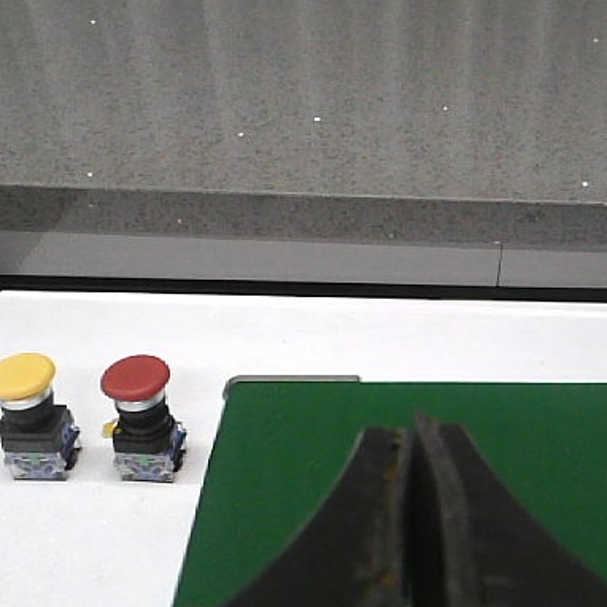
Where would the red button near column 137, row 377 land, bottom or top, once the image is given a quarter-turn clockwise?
top
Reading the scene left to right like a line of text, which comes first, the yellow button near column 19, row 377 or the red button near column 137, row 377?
the yellow button
